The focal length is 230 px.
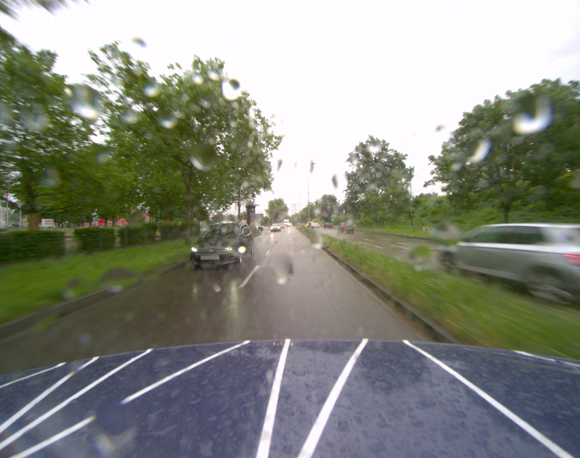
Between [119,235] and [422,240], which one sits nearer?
[119,235]

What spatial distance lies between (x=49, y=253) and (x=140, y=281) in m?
11.1

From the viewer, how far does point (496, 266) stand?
4984 mm

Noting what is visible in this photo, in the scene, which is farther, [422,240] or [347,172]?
[347,172]

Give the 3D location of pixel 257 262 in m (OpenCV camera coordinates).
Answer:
(-1.43, 1.45, 9.93)

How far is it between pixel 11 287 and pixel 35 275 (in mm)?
2734

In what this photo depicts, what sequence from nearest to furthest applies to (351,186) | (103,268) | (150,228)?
(103,268) → (150,228) → (351,186)

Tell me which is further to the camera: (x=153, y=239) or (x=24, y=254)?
(x=153, y=239)

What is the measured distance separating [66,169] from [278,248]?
15.0m

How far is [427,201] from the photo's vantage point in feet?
156

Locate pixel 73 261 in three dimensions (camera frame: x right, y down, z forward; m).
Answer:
(-9.33, 1.40, 9.84)

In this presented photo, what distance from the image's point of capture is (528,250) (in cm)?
462

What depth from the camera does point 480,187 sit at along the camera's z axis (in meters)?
17.1

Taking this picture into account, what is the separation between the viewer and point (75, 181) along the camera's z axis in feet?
45.9

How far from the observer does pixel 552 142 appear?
14805mm

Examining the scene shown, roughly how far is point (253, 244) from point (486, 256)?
9083mm

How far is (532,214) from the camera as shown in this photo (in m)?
21.9

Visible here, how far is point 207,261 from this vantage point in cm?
784

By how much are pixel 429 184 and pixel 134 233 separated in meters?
38.1

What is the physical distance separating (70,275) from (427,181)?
39.7m

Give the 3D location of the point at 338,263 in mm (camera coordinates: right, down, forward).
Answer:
(1808, 1280, 8702)

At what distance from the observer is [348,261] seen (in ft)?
26.0

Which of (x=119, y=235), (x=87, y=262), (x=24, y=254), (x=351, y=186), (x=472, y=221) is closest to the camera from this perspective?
(x=87, y=262)
